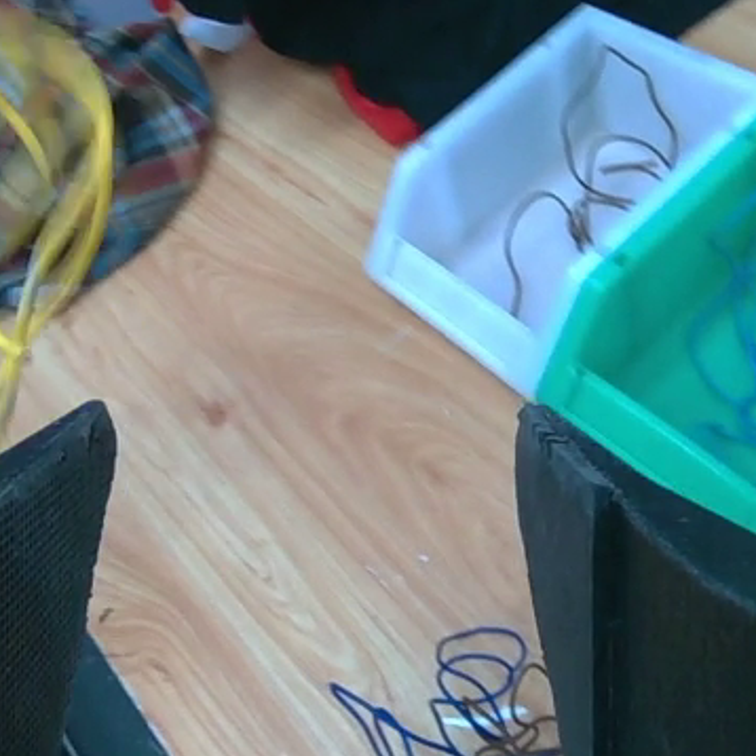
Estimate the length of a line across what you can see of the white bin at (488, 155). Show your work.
Actual span ≈ 18.7 cm
Edges: (428, 322), (662, 36)
Span in pixels = √((662 − 428)² + (322 − 36)²) = 370 px
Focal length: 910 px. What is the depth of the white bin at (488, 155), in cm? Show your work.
Distance from the camera = focal length × actual span / span in pixels = 910 × 18.7 / 370 = 46.0 cm
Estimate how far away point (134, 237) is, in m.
0.577
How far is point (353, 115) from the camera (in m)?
0.605
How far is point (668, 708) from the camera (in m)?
0.078
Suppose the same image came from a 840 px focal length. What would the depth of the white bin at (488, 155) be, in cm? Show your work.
Distance from the camera = focal length × actual span / span in pixels = 840 × 18.7 / 370 = 42.5 cm
